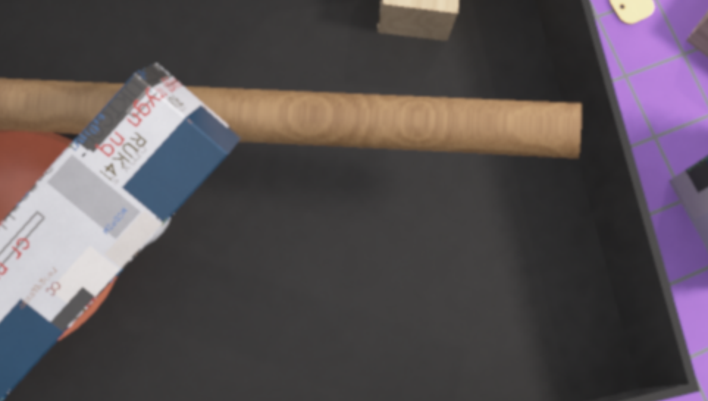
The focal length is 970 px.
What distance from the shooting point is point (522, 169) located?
0.541 m

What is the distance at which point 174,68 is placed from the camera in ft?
1.787

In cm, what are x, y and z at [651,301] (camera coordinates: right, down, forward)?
(14.8, 5.1, 47.5)

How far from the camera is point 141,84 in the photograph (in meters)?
0.402

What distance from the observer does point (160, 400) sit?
19.95 inches

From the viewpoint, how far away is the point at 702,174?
1.654 ft

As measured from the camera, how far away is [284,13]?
1.820 ft

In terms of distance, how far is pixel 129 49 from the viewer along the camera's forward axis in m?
0.546

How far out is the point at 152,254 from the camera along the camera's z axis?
522 millimetres

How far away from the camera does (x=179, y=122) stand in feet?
1.329
